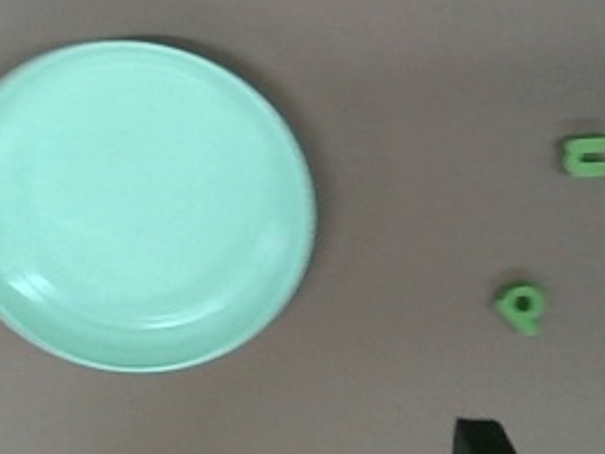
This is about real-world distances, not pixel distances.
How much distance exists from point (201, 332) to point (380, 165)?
144mm

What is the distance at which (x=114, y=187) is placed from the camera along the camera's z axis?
0.51 meters

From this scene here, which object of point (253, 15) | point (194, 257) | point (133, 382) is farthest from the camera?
point (133, 382)

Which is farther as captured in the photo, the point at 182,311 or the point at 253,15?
the point at 182,311

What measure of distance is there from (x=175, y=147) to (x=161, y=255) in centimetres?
6.7

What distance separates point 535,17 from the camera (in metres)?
0.49

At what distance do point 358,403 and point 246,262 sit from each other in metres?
0.13

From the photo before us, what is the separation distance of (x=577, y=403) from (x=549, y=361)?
0.122 feet

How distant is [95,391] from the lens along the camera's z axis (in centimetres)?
57.8

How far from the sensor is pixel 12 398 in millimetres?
578

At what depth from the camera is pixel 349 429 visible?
598 millimetres

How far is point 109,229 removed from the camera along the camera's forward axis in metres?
0.52

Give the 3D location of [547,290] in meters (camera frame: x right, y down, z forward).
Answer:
(0.145, 0.037, 0.563)

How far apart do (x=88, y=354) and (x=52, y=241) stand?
2.73 inches

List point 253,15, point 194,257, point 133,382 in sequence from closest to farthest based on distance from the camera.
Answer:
point 253,15, point 194,257, point 133,382

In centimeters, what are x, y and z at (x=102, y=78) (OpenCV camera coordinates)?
(-10.9, -8.1, 48.7)

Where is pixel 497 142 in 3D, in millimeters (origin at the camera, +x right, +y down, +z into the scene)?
(110, -49, 522)

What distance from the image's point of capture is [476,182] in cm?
53.1

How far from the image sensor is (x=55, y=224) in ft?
1.71

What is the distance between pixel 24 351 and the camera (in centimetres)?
56.4

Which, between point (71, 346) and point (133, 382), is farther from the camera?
point (133, 382)

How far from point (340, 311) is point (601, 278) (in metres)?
0.16
